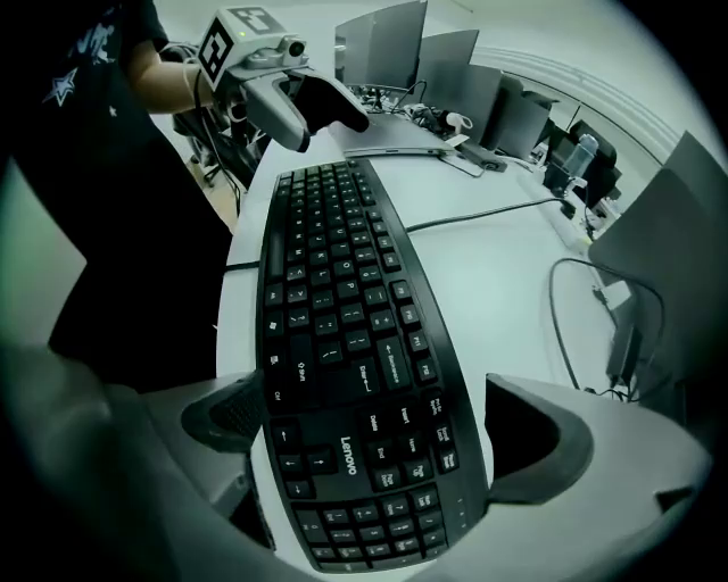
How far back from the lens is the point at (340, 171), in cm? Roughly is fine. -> 21 centimeters
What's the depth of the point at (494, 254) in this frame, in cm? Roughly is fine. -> 19 centimeters
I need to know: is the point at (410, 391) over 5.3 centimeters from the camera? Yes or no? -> yes
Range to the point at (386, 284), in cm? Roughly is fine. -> 14 centimeters
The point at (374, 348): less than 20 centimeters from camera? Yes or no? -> yes
